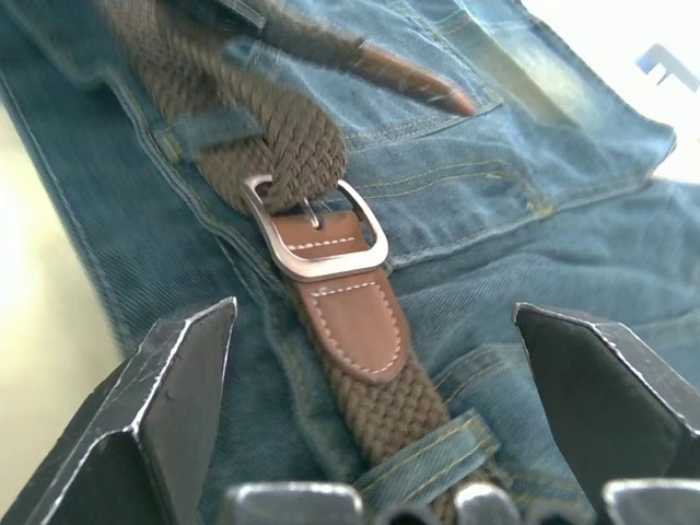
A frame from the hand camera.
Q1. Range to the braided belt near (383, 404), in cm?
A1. The camera is 11.3 centimetres from the braided belt near (383, 404).

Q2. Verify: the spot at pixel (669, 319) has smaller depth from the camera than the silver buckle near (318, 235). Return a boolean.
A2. False

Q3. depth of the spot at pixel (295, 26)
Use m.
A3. Its depth is about 0.128 metres.

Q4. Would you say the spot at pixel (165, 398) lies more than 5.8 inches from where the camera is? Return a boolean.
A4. False

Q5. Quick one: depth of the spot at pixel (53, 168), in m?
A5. Close to 0.122 metres.

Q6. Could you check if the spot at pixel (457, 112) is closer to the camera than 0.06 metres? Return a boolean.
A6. False

